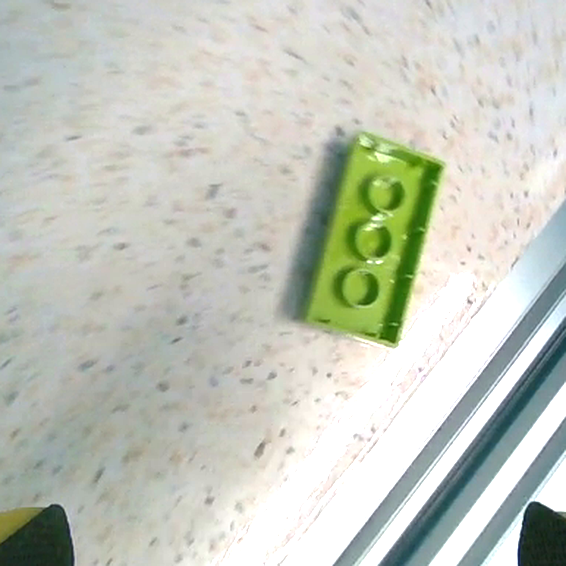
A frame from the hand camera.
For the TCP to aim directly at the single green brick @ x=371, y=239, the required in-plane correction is 0.9 in right and 0.6 in up.
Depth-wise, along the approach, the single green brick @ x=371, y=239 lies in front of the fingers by 4.4 in.
